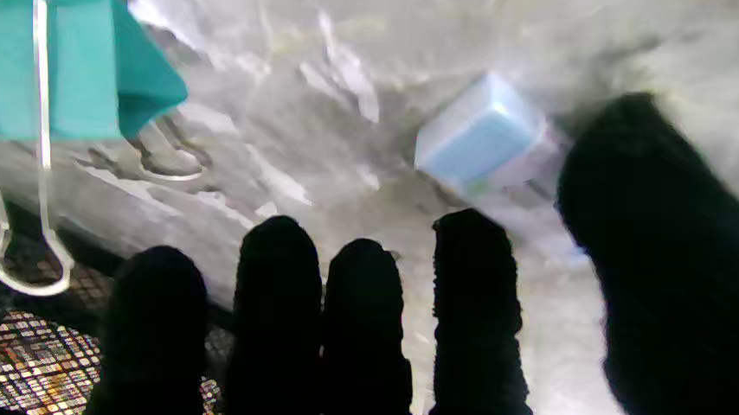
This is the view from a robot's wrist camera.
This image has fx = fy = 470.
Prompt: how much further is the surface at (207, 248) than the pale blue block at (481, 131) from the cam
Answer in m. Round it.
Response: about 0.08 metres

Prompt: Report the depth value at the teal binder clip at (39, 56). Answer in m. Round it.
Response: about 0.08 metres

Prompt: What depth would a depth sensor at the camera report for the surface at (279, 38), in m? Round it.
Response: about 0.09 metres

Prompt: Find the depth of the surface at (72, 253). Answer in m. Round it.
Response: about 0.18 metres

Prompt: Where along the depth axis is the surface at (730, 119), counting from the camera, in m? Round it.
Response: about 0.09 metres

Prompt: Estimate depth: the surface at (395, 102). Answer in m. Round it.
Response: about 0.10 metres

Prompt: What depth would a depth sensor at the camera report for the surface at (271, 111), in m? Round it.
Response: about 0.11 metres

